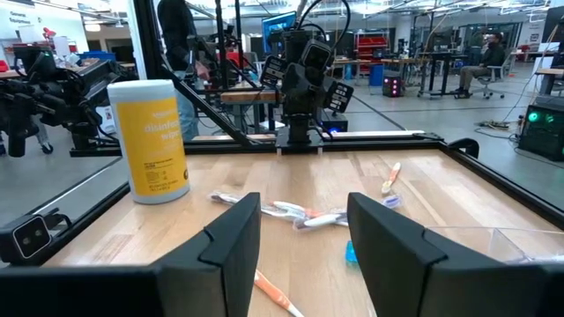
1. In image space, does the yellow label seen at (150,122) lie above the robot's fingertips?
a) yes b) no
a) yes
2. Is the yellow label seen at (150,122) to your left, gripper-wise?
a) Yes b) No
a) Yes
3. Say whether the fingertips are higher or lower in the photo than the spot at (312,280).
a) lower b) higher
b) higher
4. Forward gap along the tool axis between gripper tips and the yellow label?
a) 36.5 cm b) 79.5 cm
a) 36.5 cm
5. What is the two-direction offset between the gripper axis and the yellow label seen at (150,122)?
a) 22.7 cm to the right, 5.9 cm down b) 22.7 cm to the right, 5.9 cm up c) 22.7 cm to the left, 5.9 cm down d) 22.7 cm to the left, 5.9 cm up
c) 22.7 cm to the left, 5.9 cm down
